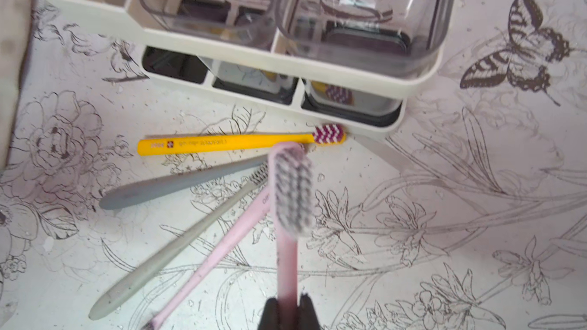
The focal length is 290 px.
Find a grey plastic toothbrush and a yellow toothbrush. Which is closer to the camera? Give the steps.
Grey plastic toothbrush: pixel (137, 193), depth: about 25.2 cm
Yellow toothbrush: pixel (330, 135), depth: about 22.0 cm
Comparison: 22.0 < 25.2
Closer: yellow toothbrush
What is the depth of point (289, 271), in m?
0.087
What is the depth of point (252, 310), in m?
0.219
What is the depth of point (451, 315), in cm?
19.6
